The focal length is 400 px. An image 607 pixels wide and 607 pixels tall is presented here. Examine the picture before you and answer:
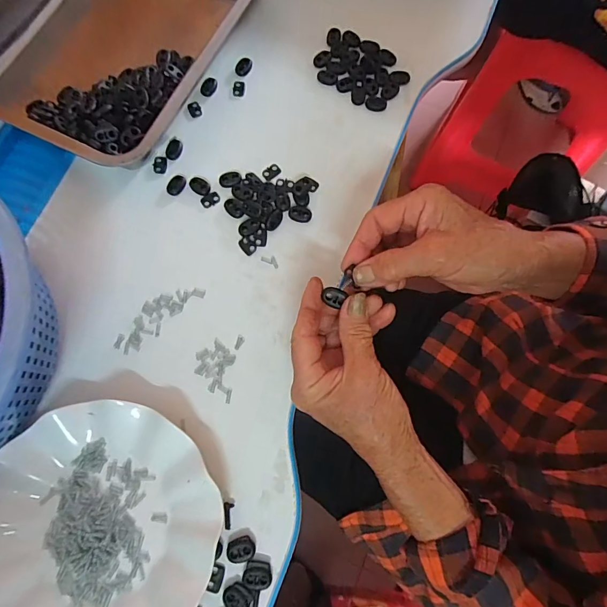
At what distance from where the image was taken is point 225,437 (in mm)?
334

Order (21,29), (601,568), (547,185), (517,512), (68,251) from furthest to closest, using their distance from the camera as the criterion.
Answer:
(547,185), (21,29), (68,251), (517,512), (601,568)

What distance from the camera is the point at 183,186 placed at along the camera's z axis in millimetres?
394

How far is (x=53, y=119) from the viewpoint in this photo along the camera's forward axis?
1.249ft

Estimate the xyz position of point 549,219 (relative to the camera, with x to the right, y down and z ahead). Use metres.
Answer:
(0.464, -0.158, 0.763)

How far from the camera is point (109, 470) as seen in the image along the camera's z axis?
323 mm

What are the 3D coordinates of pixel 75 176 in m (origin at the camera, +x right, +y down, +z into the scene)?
(-0.228, -0.127, 0.405)

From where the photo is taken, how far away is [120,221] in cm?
38.8

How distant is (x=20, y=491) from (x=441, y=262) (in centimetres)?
35.8

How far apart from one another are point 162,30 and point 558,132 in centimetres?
119.6

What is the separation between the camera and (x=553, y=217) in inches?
29.81

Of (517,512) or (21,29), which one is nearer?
(517,512)

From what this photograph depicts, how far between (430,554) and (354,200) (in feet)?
0.982

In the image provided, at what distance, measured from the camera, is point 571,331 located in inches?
15.43

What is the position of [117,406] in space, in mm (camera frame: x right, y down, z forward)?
(-146, 81, 319)

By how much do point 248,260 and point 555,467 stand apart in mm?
290

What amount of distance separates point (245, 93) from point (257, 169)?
3.71 inches

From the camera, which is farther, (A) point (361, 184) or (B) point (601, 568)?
(A) point (361, 184)

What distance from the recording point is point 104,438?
1.067ft

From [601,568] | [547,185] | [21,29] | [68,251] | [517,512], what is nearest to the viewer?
[601,568]

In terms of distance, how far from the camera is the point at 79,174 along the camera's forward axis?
40.5cm

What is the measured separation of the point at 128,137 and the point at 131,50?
0.138 meters

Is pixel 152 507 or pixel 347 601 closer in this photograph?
pixel 152 507
